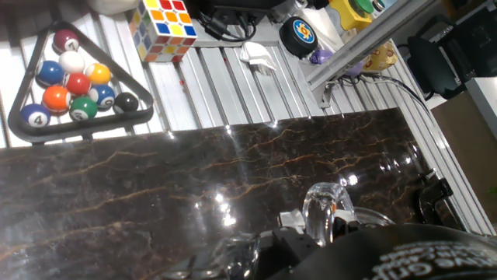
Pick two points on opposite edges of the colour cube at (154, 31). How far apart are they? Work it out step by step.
Physical size ≈ 8.2 cm
Endpoints: (130, 31), (194, 31)
Size in the image = 194 − 130 = 64 px
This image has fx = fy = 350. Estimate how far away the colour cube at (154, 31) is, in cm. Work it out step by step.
Depth = focal length × physical size / size in the image = 350 × 8.2 / 64 = 44.8 cm
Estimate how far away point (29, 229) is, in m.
0.297
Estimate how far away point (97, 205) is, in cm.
33.7
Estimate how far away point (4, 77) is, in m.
0.342
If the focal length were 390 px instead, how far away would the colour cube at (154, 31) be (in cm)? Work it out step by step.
Depth = focal length × physical size / size in the image = 390 × 8.2 / 64 = 50.0 cm
